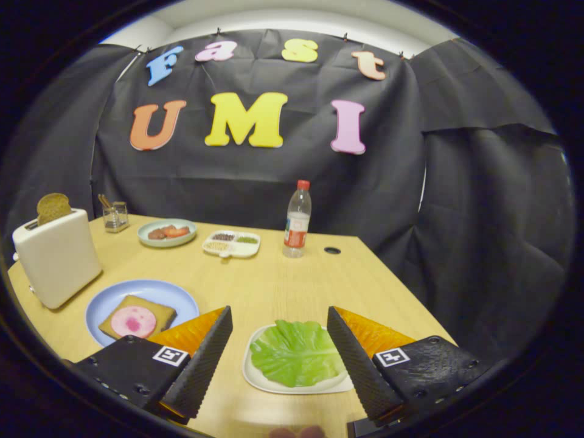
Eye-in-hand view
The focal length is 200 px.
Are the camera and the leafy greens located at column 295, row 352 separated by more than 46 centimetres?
Nope.
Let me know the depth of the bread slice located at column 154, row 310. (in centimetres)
21 centimetres.
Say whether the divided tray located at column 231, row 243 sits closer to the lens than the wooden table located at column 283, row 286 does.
Nope.
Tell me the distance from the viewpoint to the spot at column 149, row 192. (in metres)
That's 0.77 metres.
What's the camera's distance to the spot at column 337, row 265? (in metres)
That's 0.51 metres.
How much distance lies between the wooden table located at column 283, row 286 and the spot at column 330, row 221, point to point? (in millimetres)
578 millimetres or so.
